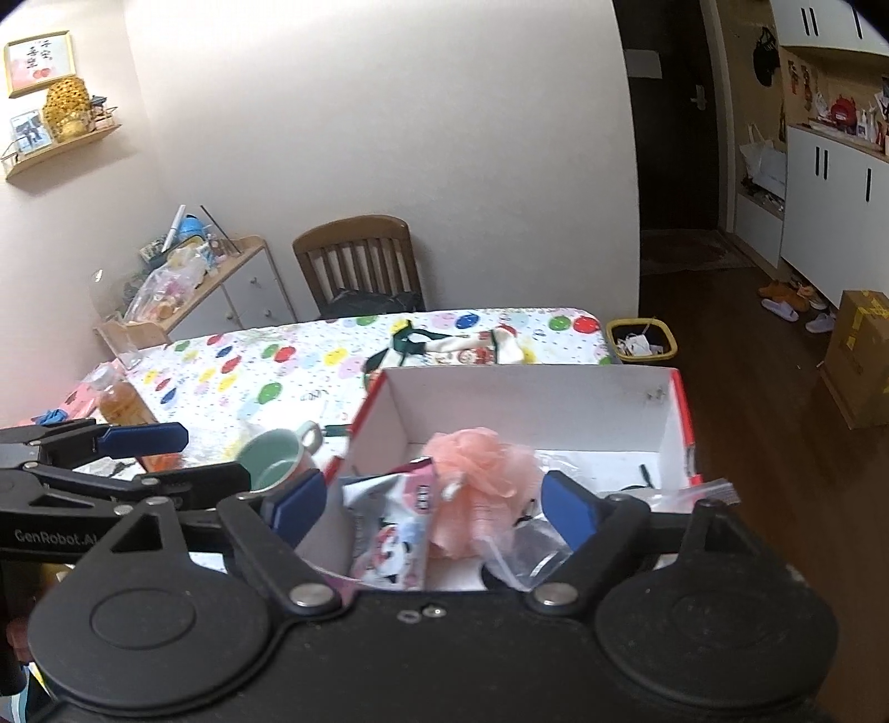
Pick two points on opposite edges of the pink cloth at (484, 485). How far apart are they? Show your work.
True size: about 8.5 cm
Edges: (480, 427), (488, 536)
Apparent size = sqrt((488 - 480)^2 + (536 - 427)^2) = 109 px
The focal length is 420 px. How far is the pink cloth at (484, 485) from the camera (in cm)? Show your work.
Depth = focal length * true size / apparent size = 420 * 8.5 / 109 = 32.8 cm
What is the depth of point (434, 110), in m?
0.987
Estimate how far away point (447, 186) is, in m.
1.128
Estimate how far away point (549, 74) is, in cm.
86.9
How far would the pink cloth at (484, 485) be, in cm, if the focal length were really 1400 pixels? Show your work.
Depth = focal length * true size / apparent size = 1400 * 8.5 / 109 = 109.2 cm
